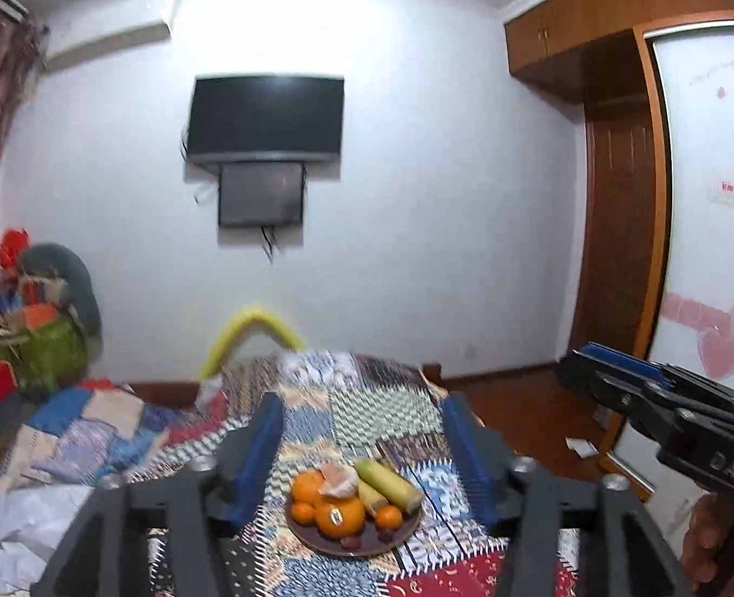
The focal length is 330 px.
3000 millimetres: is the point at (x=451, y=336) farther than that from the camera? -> No.
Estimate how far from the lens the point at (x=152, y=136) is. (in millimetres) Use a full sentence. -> In this image, the depth of the point at (x=152, y=136) is roughly 1230 millimetres.
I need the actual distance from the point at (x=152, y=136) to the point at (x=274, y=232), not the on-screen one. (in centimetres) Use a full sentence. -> The straight-line distance between the point at (x=152, y=136) and the point at (x=274, y=232) is 82.3 centimetres.
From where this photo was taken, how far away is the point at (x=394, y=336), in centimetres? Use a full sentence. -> The camera is separated from the point at (x=394, y=336) by 183.0 centimetres.
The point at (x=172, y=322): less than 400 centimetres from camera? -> Yes.
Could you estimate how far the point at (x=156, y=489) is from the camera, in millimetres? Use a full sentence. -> The point at (x=156, y=489) has a depth from the camera of 68 millimetres.
